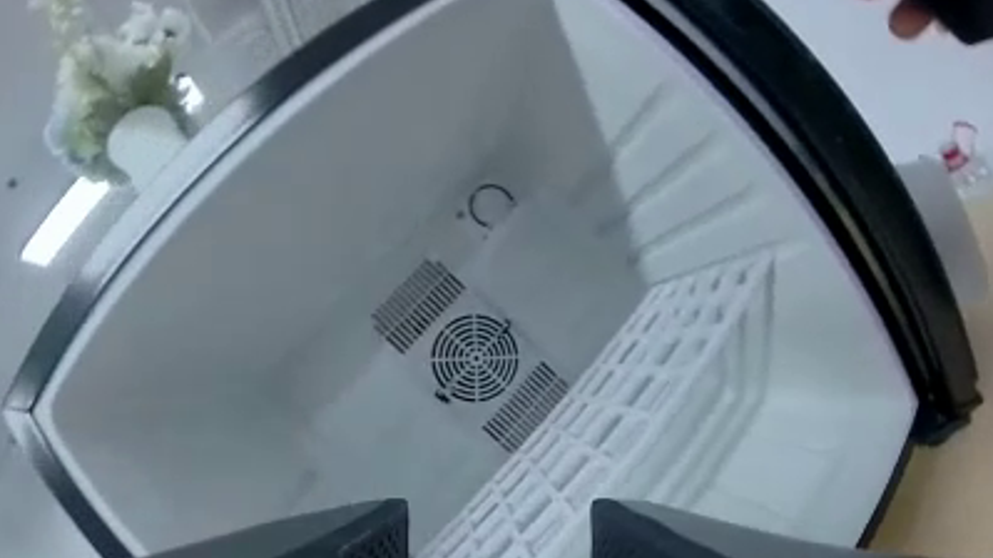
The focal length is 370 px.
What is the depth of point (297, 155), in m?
0.158
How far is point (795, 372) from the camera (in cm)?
27.2
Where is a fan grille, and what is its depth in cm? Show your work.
Location: (476, 347)
Opposite edges: (474, 315), (474, 402)
Size in pixels = 402 - 315 = 87 px
Actual size ≈ 8.1 cm
Distance from the camera = focal length · actual size / size in pixels = 370 · 8.1 / 87 = 34.4 cm
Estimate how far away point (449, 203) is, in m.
0.357
